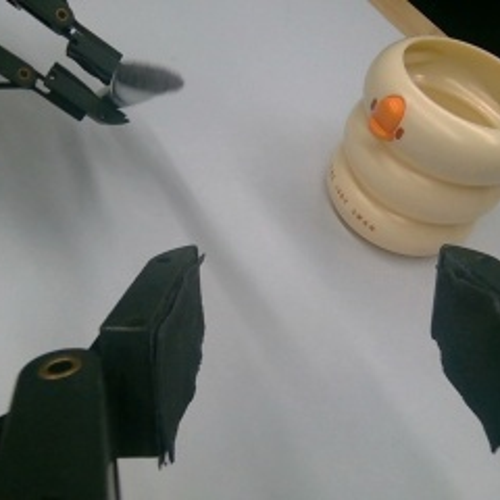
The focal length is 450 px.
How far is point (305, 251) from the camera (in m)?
0.276
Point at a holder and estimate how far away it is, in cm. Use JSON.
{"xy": [436, 146], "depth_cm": 21.9}
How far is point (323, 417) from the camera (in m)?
0.219
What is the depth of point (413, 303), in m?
0.272
